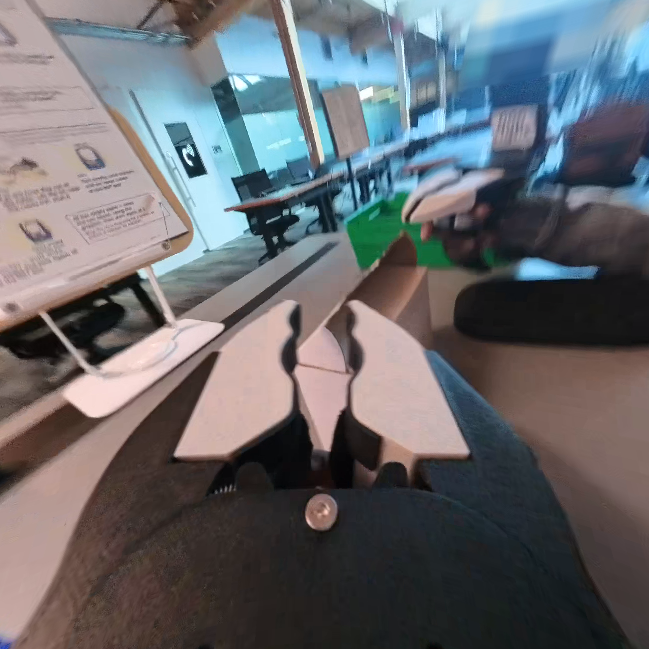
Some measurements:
camera to the spot at x=178, y=72 distance pls
Measure in centimetres. Answer in a sentence. The depth is 439 centimetres.
Estimate the distance that separates the spot at x=56, y=373 and the spot at x=328, y=227. Measure in centimetres. Answer in a sentence. I'd say 302 centimetres.
From the camera, how far is the spot at x=56, y=373? Measure in centimetres. Tell me briefly. Approximately 219 centimetres.
Work out how far the spot at x=562, y=115 is from the camera's viewpoint. Measure in centimetres. Tell me briefly. 139 centimetres from the camera.
Which is more close to camera, the spot at x=364, y=262 or the spot at x=151, y=294? Answer in a sentence. The spot at x=364, y=262 is nearer.
How far do you reckon the spot at x=105, y=62 is from the spot at x=151, y=294? Measure in centimetres. Tell me briefly. Approximately 314 centimetres.
